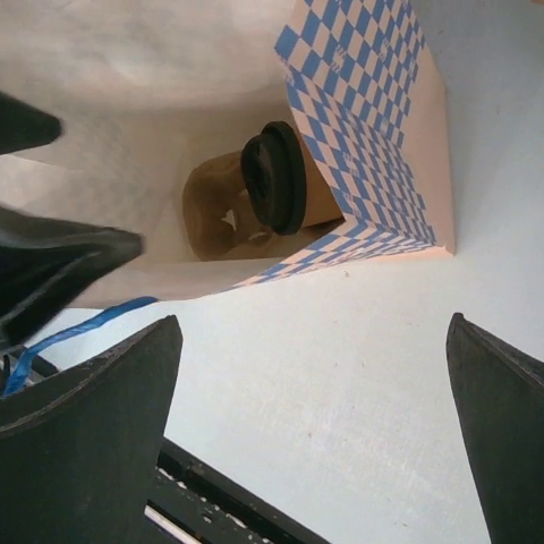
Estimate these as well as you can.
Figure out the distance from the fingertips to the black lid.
9.4 inches
